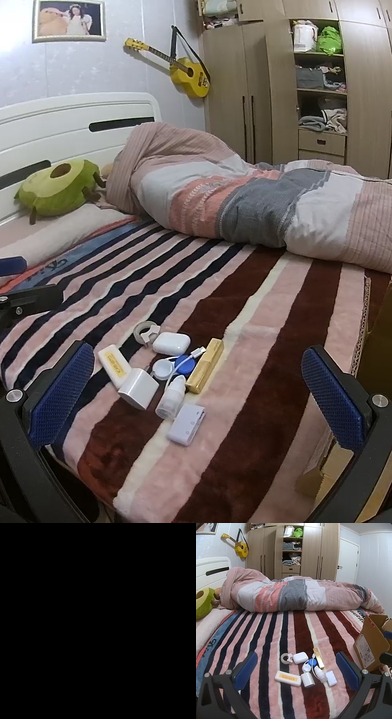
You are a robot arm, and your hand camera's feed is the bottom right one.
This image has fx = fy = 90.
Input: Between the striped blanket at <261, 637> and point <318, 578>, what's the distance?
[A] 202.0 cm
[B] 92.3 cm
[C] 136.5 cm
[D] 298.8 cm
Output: [A]
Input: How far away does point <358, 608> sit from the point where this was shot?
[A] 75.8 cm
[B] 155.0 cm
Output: [A]
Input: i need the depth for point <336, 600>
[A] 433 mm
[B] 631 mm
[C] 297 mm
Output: [B]
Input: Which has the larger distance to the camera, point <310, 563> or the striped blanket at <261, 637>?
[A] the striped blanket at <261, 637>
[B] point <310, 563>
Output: [B]
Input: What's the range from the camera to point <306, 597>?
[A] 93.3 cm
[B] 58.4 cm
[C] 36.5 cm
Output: [B]
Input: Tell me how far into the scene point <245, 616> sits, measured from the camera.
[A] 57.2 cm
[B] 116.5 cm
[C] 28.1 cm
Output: [A]
